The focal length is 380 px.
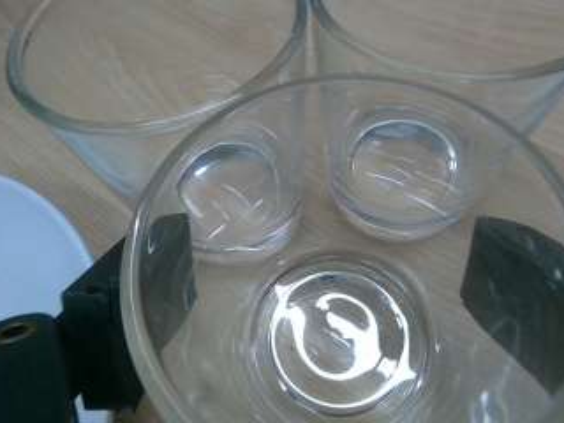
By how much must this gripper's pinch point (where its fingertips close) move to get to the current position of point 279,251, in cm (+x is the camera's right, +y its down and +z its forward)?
(-1.4, 0.9, 4.1)

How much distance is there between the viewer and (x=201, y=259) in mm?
151

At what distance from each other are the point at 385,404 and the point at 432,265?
0.05 metres

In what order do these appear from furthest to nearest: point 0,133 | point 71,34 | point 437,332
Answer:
point 71,34
point 0,133
point 437,332

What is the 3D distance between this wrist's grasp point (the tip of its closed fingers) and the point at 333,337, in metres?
0.04

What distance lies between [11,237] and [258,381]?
11.1 cm

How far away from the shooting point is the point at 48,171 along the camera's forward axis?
18.7 centimetres

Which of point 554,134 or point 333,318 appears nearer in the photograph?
point 333,318

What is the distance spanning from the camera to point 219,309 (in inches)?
5.64

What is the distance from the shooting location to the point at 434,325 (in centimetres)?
13.2

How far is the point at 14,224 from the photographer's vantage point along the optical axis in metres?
0.15

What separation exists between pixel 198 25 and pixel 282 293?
0.586 ft

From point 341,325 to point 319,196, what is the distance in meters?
0.05

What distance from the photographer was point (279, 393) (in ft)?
0.41

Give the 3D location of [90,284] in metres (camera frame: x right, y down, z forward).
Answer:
(-0.034, 0.013, 0.069)

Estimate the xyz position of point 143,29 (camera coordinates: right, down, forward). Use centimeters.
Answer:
(-8.5, -11.3, 23.8)

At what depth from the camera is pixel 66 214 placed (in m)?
0.17

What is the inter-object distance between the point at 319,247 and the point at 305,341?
0.119ft

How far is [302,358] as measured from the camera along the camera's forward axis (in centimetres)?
13.1

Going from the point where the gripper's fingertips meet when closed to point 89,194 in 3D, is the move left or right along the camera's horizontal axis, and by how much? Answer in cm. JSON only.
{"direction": "left", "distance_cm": 10.1}

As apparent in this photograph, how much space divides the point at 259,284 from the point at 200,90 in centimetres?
11.4

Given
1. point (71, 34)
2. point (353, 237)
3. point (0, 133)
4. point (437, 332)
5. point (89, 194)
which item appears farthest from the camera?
point (71, 34)

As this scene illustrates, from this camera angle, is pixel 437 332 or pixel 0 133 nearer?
pixel 437 332

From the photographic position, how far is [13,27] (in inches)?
9.96

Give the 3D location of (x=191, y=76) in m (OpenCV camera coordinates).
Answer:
(-0.050, -0.074, 0.211)

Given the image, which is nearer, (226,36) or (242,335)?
(242,335)

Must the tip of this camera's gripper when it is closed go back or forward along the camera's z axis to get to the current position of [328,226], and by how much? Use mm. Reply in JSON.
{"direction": "forward", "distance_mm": 44}
